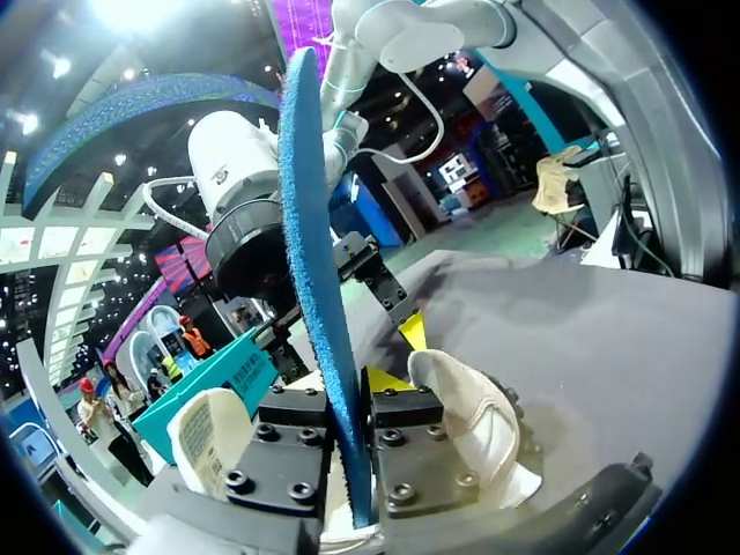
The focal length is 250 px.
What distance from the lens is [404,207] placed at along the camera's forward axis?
19.284 ft

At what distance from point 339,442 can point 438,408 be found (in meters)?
0.040

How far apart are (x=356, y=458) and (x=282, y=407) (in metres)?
0.037

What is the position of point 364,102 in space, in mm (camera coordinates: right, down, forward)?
(90, -4247, 4869)

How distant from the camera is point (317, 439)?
0.064 meters

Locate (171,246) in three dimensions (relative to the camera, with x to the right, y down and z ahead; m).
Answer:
(-5.267, -0.831, 5.284)

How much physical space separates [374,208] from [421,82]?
3.543 metres

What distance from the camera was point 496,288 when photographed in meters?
0.351

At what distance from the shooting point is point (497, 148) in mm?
3938

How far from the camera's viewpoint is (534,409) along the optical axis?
136 millimetres

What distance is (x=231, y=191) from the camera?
0.186 metres

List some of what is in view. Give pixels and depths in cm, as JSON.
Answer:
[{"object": "insole", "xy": [311, 256], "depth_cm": 7.0}]

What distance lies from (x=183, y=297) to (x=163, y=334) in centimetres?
155.9

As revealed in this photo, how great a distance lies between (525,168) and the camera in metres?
3.611

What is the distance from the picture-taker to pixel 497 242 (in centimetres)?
269.2

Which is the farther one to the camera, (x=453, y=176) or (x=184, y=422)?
(x=453, y=176)

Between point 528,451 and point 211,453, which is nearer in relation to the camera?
point 211,453

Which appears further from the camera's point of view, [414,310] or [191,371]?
[191,371]
